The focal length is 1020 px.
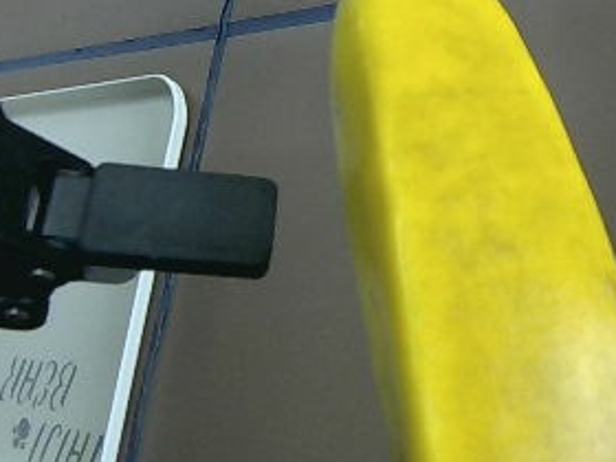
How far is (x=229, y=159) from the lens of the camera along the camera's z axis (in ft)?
1.989

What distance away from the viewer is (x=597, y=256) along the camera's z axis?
14.2cm

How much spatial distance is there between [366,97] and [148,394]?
476 mm

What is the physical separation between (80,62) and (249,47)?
0.619 feet

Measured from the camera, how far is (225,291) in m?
0.583

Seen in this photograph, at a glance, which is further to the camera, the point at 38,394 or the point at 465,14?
the point at 38,394

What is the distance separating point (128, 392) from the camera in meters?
0.620

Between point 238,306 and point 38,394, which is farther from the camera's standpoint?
point 38,394

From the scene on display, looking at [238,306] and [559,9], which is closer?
[559,9]

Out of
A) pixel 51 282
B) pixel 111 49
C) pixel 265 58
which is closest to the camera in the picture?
pixel 51 282

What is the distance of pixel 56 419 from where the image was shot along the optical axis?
0.666 metres

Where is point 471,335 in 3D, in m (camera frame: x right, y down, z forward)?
(0.022, 0.014, 0.137)

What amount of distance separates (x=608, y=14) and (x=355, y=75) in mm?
309

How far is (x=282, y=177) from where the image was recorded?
571mm

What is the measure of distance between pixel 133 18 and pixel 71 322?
209 mm

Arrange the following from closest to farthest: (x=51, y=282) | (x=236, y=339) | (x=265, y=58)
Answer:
(x=51, y=282) < (x=236, y=339) < (x=265, y=58)

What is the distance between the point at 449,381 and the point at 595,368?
20 mm

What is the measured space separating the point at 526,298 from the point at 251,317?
429 mm

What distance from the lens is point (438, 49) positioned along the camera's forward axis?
0.159m

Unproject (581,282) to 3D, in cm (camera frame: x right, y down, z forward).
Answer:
(3.8, 0.7, 13.9)

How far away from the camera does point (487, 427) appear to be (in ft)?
0.437

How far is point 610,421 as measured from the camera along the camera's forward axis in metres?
0.132

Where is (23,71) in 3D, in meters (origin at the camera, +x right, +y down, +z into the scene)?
(-0.217, -0.124, 0.814)
